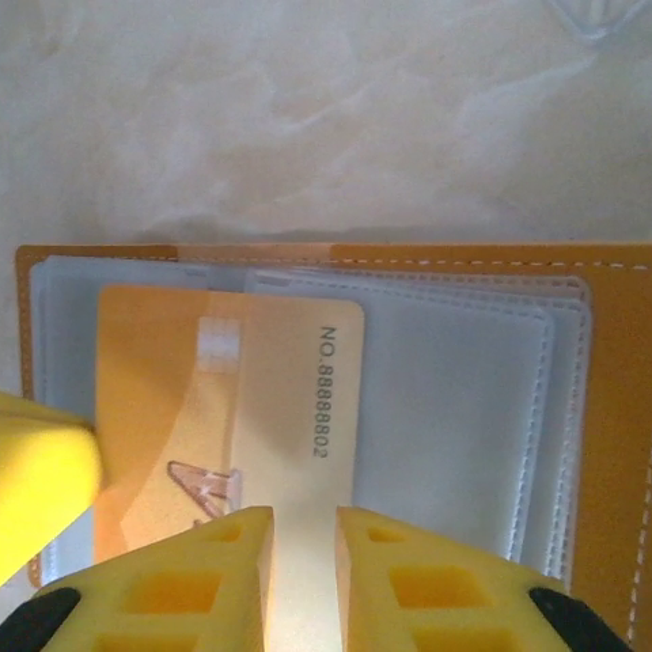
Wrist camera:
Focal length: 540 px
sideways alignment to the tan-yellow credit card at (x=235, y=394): 0.014 m to the left
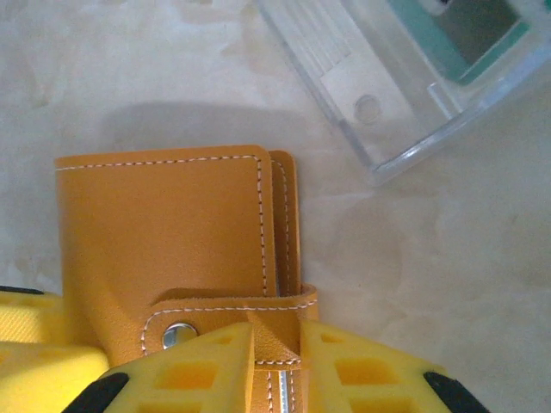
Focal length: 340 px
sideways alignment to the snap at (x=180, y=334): 0.026 m to the left
